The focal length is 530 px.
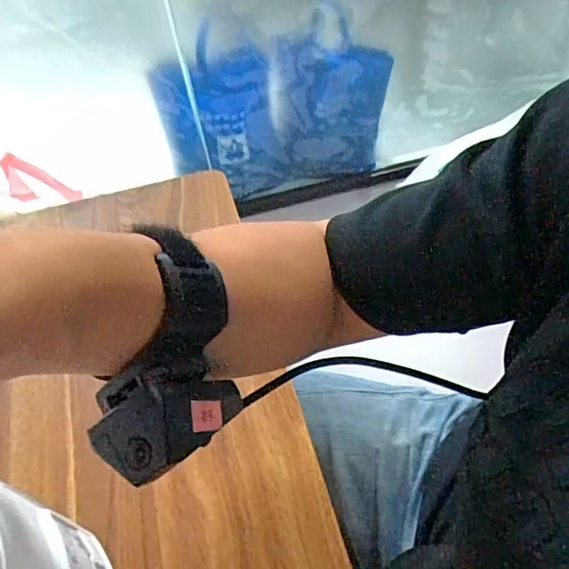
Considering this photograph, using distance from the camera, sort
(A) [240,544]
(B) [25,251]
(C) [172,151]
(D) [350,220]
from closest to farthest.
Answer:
(B) [25,251] → (D) [350,220] → (A) [240,544] → (C) [172,151]

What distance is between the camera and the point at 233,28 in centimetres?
110.9

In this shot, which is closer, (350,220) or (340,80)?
(350,220)

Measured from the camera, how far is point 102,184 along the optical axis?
1.378m

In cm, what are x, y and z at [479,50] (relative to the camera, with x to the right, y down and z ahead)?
(50.5, -60.8, 131.4)

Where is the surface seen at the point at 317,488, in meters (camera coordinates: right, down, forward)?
(0.025, 0.149, 0.388)

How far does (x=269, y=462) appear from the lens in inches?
15.84

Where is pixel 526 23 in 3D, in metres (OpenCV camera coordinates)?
(0.625, -0.674, 1.301)

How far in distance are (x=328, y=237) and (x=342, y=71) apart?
41.81 inches

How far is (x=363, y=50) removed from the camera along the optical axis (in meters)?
1.234

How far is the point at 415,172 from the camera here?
151.1 cm

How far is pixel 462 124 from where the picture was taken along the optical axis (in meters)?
1.461

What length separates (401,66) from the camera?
1305mm

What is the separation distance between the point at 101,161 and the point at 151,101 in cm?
21.4

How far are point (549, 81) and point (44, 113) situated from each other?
1303mm

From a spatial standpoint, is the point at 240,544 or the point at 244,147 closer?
the point at 240,544

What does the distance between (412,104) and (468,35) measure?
0.702 ft

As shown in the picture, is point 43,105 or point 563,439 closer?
point 563,439

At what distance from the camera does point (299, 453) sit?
1.325 ft

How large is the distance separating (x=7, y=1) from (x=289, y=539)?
1.056 metres

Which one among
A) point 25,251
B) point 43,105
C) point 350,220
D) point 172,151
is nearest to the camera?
point 25,251

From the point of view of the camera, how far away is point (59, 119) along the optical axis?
4.011 ft

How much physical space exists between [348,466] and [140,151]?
1030 mm
